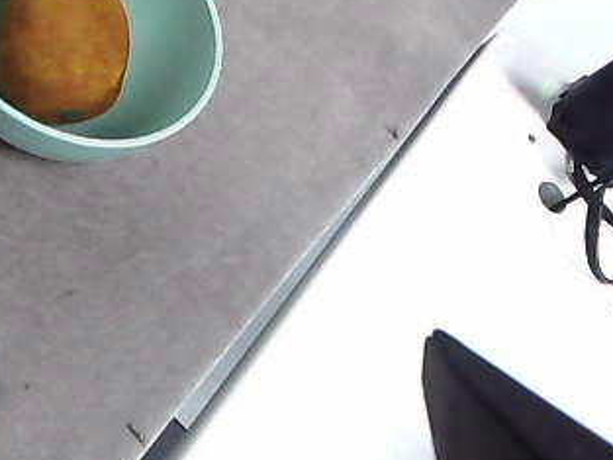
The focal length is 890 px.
Does the surface at column 16, row 376 lie beyond 20 centimetres of the camera? -> Yes.
Using depth, how far is the surface at column 525, row 380 from the surface at column 12, row 57, in centimeters? -> 29.5
Depth of the surface at column 425, row 449 from the viewer, in centimeters? -> 42.1
I need the actual distance from the surface at column 108, row 294 to the surface at column 504, row 243, not the on-screen one. Use centimeters. -> 23.1
